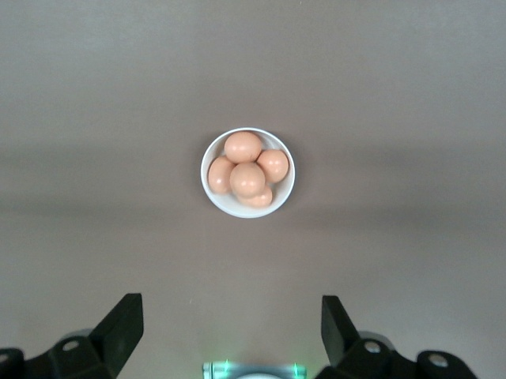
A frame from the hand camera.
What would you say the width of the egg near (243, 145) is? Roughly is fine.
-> 2in
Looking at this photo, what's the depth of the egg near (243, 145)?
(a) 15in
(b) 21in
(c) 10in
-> (a)
